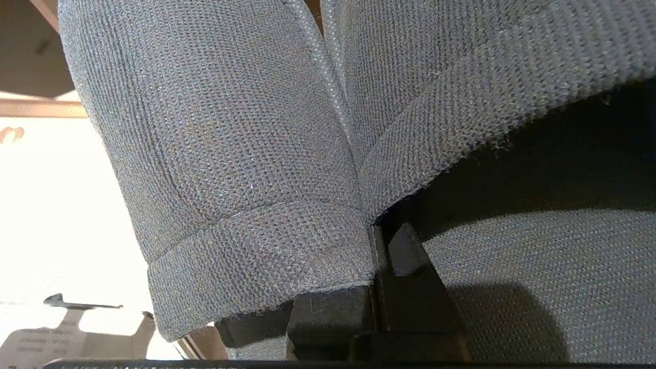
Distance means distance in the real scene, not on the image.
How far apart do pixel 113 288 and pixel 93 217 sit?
165mm

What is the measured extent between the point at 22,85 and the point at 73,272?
0.44 meters

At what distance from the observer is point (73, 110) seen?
76.1cm

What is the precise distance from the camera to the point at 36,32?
2.620 feet

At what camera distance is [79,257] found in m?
0.68

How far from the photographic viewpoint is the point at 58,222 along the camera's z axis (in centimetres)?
70.0

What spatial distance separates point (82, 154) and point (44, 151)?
0.09 meters

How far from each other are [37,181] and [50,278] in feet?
0.75

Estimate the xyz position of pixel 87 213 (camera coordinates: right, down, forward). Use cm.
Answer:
(-51.6, 6.1, 70.7)

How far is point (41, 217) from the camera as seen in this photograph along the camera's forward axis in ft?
2.31

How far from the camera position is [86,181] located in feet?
2.41

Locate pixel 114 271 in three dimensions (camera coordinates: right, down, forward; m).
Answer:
(-0.432, 0.174, 0.666)

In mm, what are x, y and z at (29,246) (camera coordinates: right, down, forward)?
(-615, 127, 680)

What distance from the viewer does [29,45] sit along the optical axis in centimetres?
78.3

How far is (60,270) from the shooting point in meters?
0.67

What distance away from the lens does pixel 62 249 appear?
68.0cm

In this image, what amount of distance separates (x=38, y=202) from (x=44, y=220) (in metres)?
0.05

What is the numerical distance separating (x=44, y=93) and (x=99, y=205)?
0.28 metres
